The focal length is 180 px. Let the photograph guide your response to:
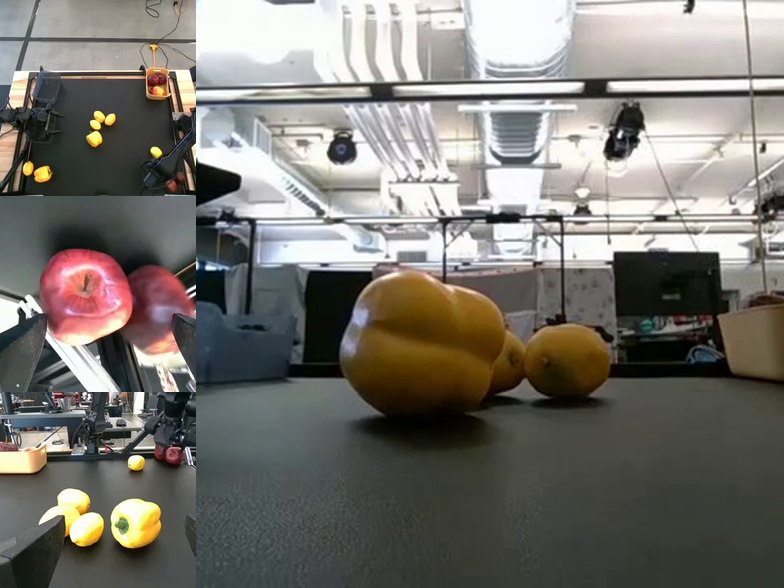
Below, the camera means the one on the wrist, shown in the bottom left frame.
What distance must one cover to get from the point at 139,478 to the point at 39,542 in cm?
50.8

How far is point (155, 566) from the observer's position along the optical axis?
0.268 meters

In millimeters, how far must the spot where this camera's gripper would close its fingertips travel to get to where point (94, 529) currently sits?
190

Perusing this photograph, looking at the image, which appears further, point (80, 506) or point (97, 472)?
point (97, 472)

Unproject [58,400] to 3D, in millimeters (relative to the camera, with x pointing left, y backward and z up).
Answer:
(241, -1088, 540)

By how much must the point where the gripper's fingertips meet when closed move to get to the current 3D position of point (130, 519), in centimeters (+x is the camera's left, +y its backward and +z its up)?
(-3.4, -16.8, -2.6)

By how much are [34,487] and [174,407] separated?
45.2 centimetres

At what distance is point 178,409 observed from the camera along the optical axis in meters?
0.473

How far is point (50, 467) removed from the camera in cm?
66.3

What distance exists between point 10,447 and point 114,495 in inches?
14.53

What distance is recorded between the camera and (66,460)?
0.726 metres

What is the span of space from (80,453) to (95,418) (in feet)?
0.508

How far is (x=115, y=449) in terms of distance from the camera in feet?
2.537

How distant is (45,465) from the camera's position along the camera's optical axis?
0.681 meters

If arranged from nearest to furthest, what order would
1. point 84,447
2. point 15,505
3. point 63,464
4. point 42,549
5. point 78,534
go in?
point 42,549 → point 78,534 → point 15,505 → point 63,464 → point 84,447

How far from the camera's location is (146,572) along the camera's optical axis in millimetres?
258

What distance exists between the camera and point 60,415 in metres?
0.981

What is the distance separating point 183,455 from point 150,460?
12.5 centimetres

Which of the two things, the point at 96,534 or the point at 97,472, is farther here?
the point at 97,472

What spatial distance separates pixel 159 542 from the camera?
0.311m

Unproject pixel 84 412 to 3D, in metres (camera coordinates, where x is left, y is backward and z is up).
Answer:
(0.077, -1.004, 0.435)

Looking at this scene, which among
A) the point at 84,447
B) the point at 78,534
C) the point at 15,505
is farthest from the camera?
the point at 84,447

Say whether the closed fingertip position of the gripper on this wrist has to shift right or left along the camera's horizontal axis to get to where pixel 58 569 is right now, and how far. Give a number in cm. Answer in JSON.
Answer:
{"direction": "left", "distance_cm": 7.9}

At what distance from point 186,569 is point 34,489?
16.78 inches

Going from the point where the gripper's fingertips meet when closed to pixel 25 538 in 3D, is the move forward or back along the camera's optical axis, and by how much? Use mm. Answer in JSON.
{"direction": "back", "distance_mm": 33}

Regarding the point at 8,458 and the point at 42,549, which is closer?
the point at 42,549

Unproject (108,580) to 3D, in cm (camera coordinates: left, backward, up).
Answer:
(-1.6, -25.1, -13.0)
